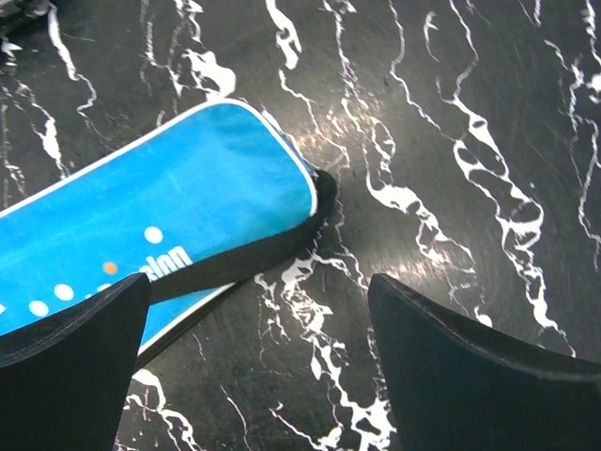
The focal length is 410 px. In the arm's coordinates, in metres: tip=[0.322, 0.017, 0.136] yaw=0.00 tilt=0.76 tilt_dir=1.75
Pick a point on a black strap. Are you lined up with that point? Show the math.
Black strap: pixel (246, 260)
Going straight down, the gripper lands at: (283, 249)
Gap right in the image ≈ -0.021 m
Gap up in the image ≈ -0.007 m
Image right, in the arm's axes = (cos(yaw), sin(yaw)) = (cos(0.00), sin(0.00)) = (1.000, 0.000)
Image up, in the arm's axes = (-sin(yaw), cos(yaw)) = (0.000, 1.000)
Move = gap right × image right + gap up × image up = -0.021 × (1.000, 0.000) + (-0.007) × (0.000, 1.000) = (-0.021, -0.007) m
New position = tip + move = (0.322, 0.017) + (-0.021, -0.007) = (0.301, 0.010) m
Length of the move = √((-0.021)² + (-0.007)²) = 0.022 m
Lined up (within 0.02 m)? 0.022 ≥ 0.02, so no
